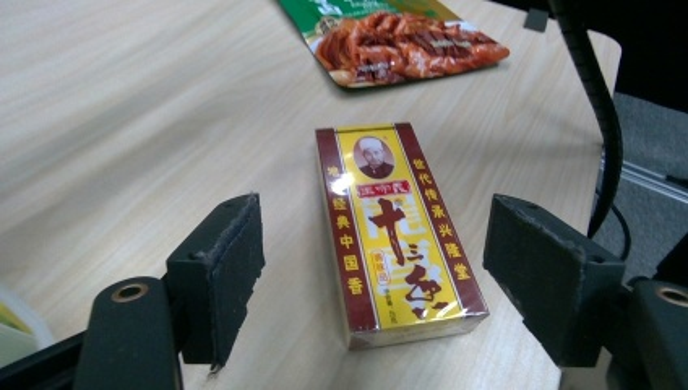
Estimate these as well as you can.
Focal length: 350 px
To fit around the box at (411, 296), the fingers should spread 6 cm.
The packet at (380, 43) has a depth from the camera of 29 cm.
